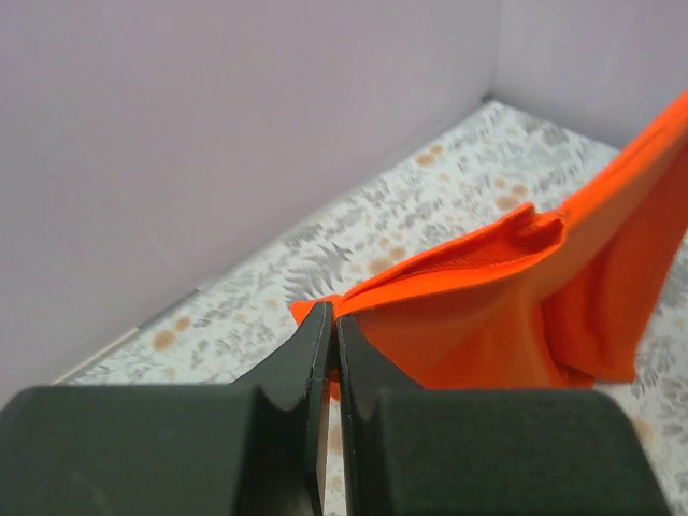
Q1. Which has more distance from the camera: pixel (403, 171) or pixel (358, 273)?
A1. pixel (403, 171)

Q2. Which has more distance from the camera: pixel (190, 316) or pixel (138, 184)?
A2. pixel (190, 316)

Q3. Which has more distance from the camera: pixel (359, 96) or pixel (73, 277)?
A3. pixel (359, 96)

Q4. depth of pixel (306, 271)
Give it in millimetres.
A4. about 744mm

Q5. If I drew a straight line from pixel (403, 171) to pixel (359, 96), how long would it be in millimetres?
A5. about 180mm

